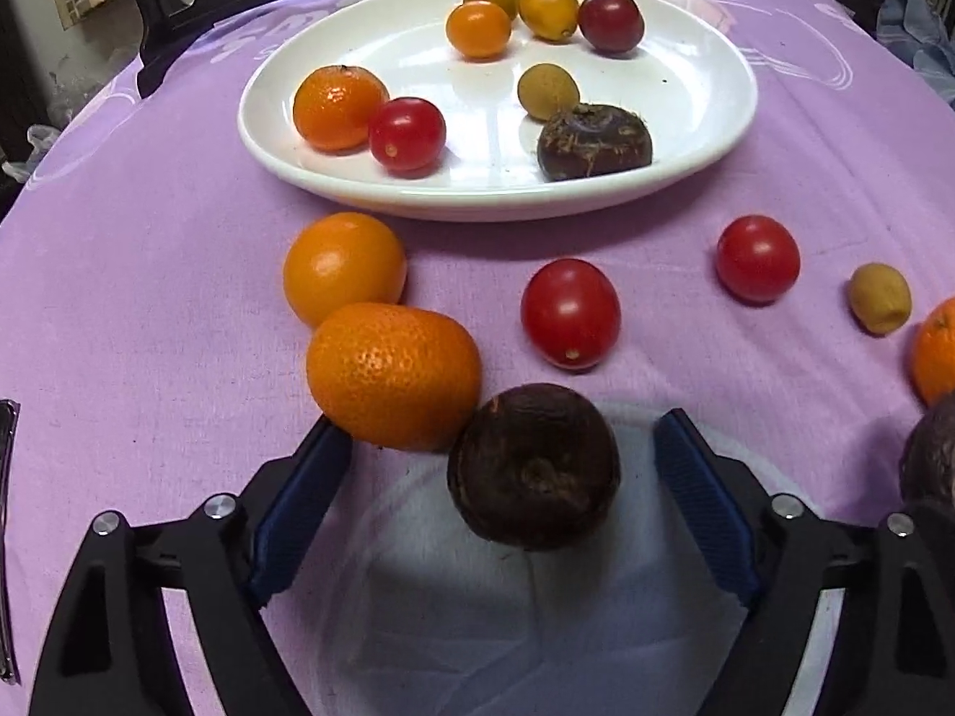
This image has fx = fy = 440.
If a horizontal line swept up the image from its bottom edge, which would it touch first, the dark wrinkled fruit at pixel (535, 464) or the red tomato at pixel (571, 308)? the dark wrinkled fruit
If only the left half of the picture were blacked out, would the white plate at pixel (687, 81) be mostly blacked out too? no
If the camera pans steadily, which direction, right or left, makes the white plate at pixel (687, 81) drop out of view soonest? left
